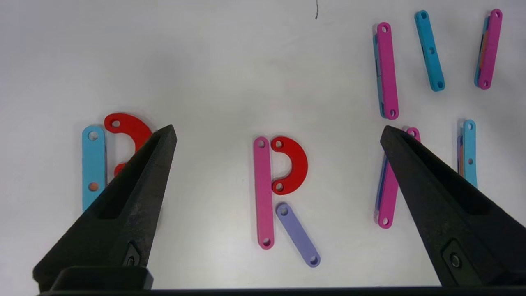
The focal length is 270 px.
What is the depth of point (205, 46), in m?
0.311
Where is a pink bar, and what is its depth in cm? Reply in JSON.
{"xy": [261, 147], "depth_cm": 31.6}
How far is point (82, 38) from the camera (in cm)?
28.2
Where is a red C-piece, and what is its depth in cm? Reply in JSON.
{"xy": [285, 184], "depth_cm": 31.6}
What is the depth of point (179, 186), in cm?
29.4
